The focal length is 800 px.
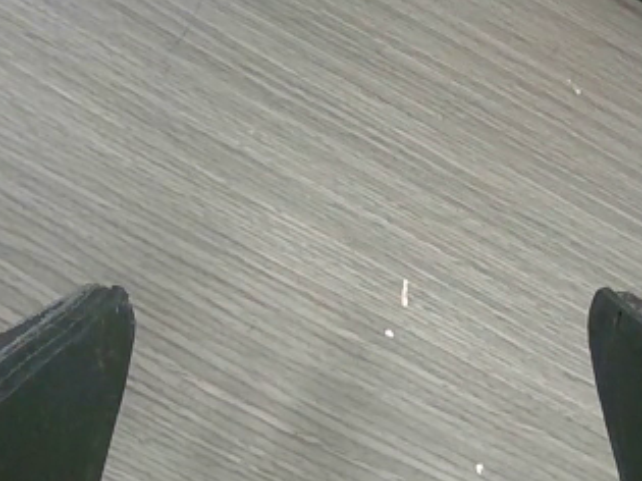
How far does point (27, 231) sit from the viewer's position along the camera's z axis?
0.266 m

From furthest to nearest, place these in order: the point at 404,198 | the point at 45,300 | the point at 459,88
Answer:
the point at 459,88 → the point at 404,198 → the point at 45,300

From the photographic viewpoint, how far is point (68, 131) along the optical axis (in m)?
0.285

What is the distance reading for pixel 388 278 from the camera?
29.3cm

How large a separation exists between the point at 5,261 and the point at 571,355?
202mm

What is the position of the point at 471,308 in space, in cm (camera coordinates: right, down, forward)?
(5.7, 2.5, 29.7)

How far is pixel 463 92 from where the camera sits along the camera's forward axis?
0.341 m

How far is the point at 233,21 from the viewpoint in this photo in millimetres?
325

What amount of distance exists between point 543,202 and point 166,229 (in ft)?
0.503

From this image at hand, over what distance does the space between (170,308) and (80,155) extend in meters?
0.063

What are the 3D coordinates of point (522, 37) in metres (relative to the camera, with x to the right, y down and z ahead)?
(0.094, -0.095, 0.365)

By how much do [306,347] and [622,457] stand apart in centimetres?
15.1

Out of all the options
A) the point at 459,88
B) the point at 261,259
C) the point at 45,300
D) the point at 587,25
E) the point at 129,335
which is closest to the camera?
the point at 129,335

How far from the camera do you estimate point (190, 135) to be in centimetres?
29.7

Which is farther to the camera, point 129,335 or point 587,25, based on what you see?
point 587,25

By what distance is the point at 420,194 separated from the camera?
31.3 centimetres

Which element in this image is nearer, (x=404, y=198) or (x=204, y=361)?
(x=204, y=361)

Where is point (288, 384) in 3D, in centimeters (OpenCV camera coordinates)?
(-1.0, 4.7, 26.7)

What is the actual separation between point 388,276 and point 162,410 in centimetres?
9.3

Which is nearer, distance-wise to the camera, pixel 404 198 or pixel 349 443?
pixel 349 443

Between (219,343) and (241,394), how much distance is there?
0.72 inches

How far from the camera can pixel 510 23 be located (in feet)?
1.205

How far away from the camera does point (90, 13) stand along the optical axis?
1.013 ft
